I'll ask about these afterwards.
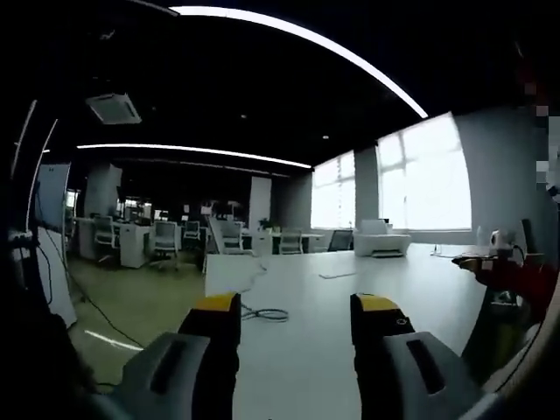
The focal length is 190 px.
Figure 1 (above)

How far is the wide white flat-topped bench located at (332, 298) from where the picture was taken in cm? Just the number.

46.8

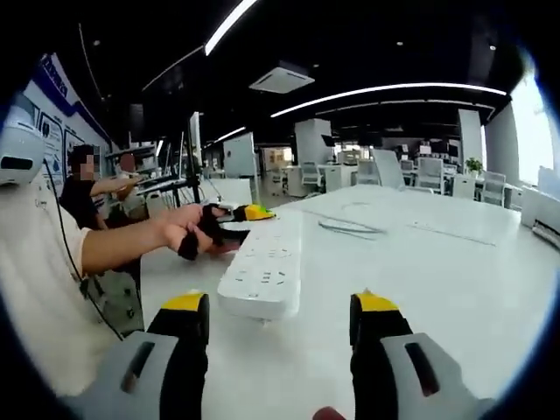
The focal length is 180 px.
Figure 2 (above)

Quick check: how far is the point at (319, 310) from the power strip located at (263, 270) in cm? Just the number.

9.1

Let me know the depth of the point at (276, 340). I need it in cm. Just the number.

15.8

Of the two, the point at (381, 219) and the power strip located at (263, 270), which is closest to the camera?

power strip located at (263, 270)

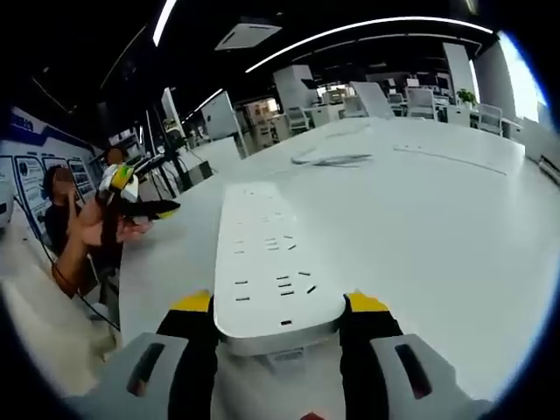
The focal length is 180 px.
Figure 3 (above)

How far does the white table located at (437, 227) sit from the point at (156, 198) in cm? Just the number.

197.8

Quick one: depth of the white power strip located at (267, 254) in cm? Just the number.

12.3

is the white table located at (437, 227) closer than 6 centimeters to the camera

nope

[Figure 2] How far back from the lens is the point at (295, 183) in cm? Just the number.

437.8

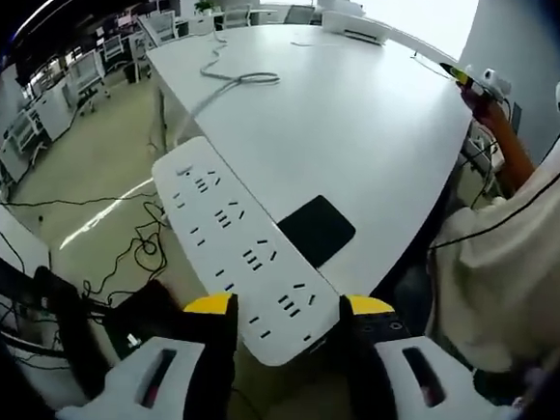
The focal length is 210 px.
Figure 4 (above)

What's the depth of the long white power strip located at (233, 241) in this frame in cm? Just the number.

14.8

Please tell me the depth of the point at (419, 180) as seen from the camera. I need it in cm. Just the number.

21.2

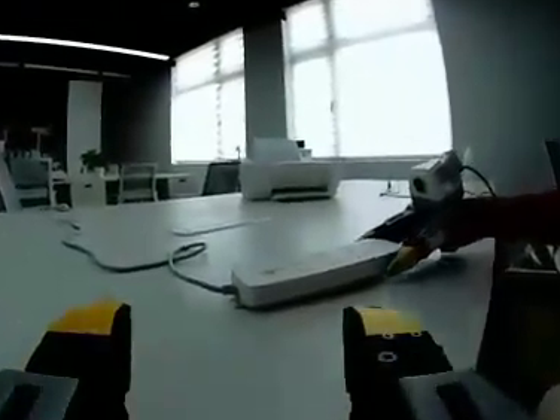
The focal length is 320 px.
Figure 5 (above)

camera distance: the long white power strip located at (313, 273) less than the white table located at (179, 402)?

nope

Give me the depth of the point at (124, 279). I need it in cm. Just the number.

38.1

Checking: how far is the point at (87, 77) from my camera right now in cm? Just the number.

455.4

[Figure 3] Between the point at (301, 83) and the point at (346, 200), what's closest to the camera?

point at (346, 200)

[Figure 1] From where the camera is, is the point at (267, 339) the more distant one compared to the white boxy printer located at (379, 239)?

nope

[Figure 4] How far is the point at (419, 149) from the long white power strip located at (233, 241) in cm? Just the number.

29.1

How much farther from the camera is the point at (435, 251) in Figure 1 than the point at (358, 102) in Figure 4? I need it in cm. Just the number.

85.4

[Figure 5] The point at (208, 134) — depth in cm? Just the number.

406.8

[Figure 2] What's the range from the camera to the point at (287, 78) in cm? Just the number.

259.8

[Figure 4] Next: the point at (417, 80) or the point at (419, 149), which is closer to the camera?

point at (419, 149)

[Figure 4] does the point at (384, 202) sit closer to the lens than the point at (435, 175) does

yep

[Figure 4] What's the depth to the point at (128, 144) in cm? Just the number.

129.8

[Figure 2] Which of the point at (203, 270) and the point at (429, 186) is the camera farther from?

point at (429, 186)

